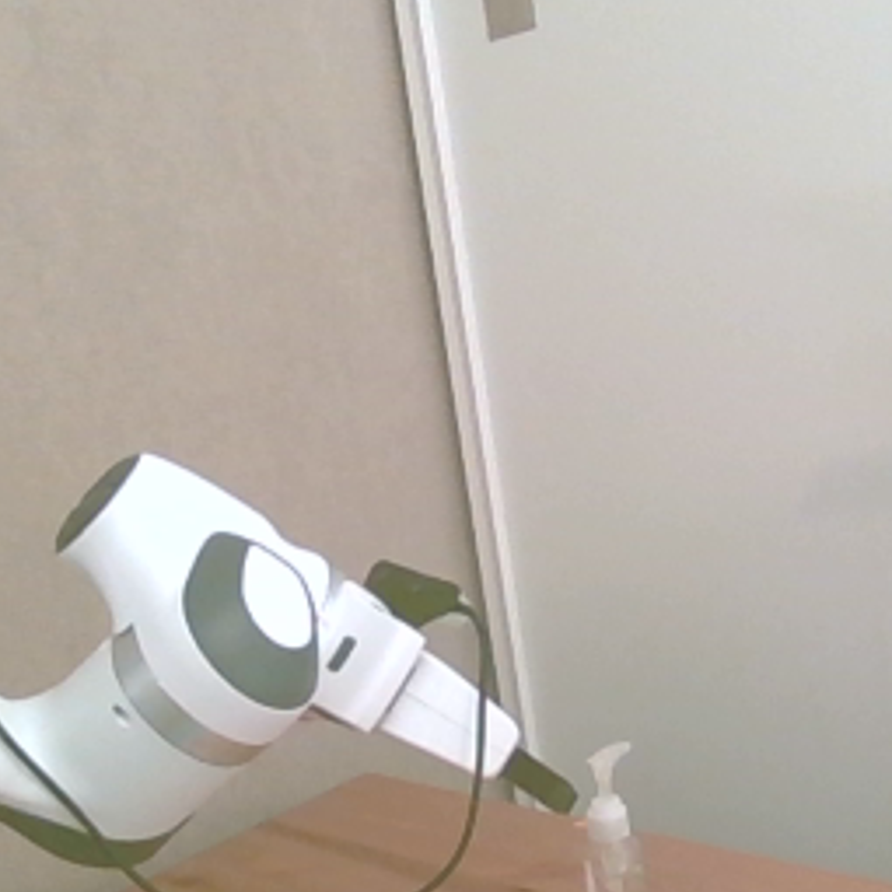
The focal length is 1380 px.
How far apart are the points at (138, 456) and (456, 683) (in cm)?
20.8
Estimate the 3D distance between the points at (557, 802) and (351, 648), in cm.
19.1
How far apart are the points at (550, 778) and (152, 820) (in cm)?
26.2
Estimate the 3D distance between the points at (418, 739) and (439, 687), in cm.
3.1
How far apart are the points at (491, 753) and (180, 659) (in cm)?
19.7
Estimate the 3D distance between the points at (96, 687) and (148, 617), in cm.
4.5
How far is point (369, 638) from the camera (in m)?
0.76
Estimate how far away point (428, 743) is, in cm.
76.0
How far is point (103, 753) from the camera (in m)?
0.67
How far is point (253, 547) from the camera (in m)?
0.70
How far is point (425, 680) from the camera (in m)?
0.76
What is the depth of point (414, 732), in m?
0.76
